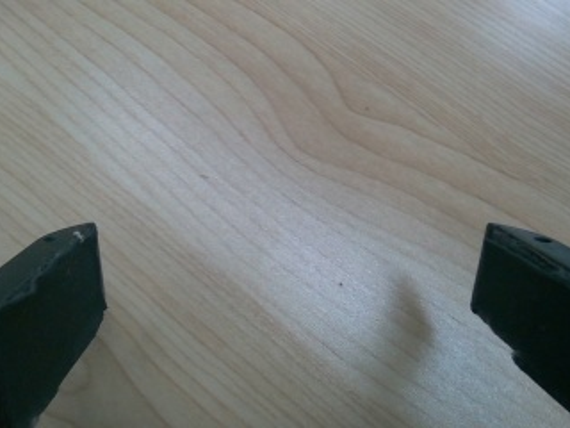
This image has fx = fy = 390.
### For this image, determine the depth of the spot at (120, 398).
About 9.9 centimeters from the camera.

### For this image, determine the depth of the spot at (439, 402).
About 10.8 centimeters from the camera.

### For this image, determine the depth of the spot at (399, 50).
About 15.1 centimeters from the camera.

